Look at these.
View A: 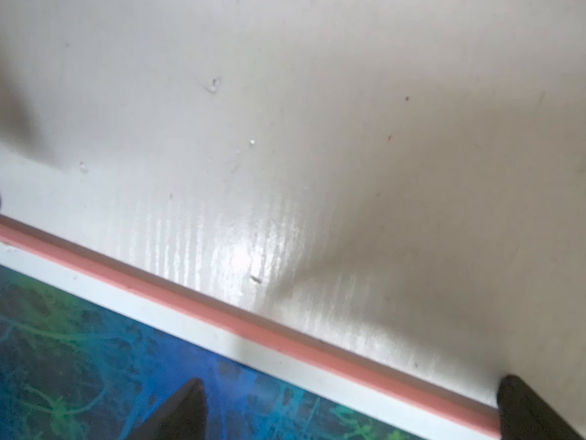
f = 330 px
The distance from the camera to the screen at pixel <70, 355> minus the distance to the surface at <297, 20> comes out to five centimetres.
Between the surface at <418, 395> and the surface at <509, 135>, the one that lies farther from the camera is the surface at <418, 395>.
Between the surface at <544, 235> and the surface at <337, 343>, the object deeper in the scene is the surface at <337, 343>.
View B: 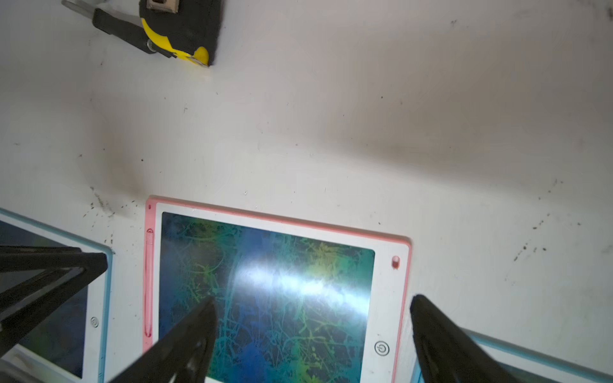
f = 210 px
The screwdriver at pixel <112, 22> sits twenty-two centimetres from the camera.
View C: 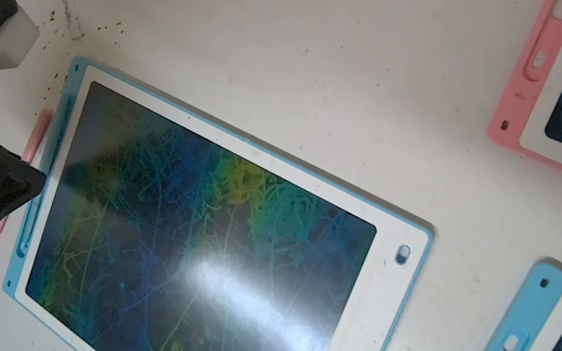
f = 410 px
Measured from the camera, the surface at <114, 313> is thirty centimetres away.
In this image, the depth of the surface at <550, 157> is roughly twenty centimetres.
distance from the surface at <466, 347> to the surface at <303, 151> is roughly fourteen centimetres
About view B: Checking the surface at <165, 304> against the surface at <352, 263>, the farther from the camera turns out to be the surface at <165, 304>.
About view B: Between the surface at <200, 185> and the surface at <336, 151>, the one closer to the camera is the surface at <336, 151>.
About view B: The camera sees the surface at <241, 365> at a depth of twenty-three centimetres.
